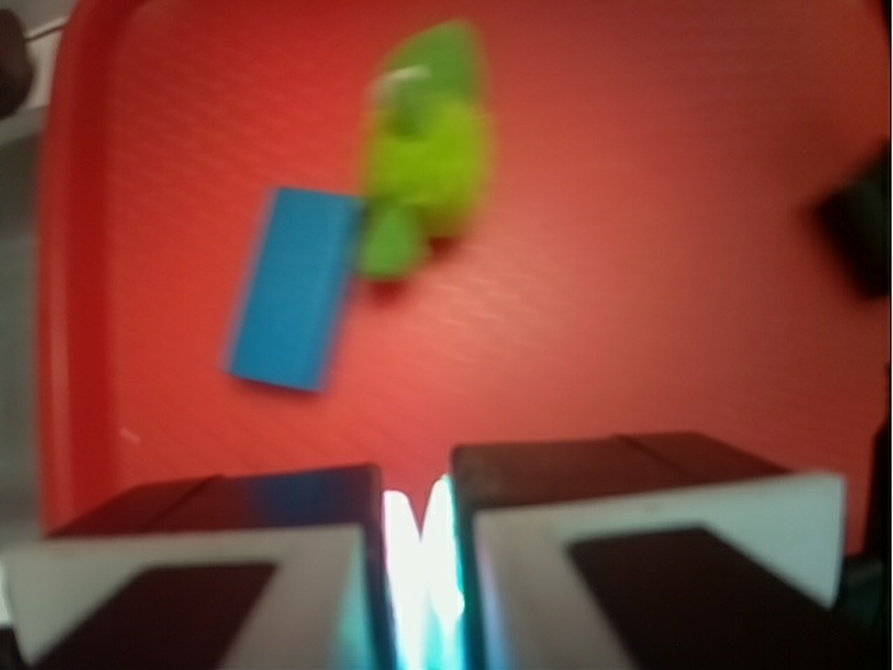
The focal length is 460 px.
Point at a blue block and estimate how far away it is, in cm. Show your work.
Pixel: (304, 261)
Endpoints: (274, 383), (321, 192)
Apparent span = sqrt((321 - 274)^2 + (383 - 192)^2) = 197 px
Actual span: about 6.1 cm
Distance = focal length * actual span / apparent span = 460 * 6.1 / 197 = 14.2 cm
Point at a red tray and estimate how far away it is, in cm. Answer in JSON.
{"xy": [643, 279], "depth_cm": 15.8}
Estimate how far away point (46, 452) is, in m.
0.134
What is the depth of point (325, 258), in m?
0.142
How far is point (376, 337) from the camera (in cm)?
15.6
